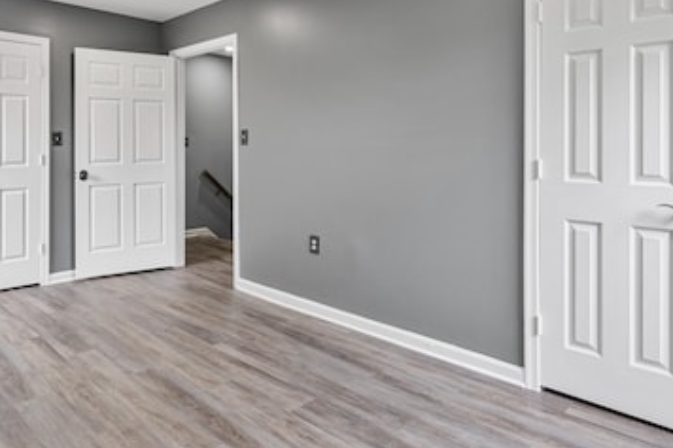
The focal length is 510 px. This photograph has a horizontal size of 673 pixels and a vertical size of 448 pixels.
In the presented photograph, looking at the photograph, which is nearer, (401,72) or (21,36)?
(401,72)

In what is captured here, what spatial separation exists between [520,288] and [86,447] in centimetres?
214

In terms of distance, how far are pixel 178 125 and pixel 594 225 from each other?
3643 millimetres

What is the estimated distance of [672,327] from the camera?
8.12 feet

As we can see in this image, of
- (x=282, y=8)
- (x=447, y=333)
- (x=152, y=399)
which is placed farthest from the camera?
(x=282, y=8)

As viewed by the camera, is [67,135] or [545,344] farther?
[67,135]

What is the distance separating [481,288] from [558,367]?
487 mm

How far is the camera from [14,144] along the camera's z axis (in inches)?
151

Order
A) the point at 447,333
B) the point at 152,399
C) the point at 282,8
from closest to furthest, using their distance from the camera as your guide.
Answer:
the point at 152,399
the point at 447,333
the point at 282,8

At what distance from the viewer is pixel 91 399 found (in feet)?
7.77

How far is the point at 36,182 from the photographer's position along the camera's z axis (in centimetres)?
400

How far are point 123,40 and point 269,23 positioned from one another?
1657 millimetres

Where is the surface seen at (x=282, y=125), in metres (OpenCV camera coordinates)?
(-0.43, -0.76, 3.86)

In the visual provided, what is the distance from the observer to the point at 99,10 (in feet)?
13.9

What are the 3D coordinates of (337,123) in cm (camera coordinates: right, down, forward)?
(-1, -70, 350)

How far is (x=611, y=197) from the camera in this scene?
2544 millimetres

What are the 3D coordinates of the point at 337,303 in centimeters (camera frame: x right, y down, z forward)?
(-3, 52, 365)

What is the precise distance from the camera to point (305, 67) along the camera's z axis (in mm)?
3642

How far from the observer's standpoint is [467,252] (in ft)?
9.79

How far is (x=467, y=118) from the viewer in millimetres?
2890

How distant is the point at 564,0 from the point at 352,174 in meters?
1.53

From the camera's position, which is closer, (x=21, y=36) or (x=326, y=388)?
(x=326, y=388)

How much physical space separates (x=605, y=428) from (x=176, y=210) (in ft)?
12.2
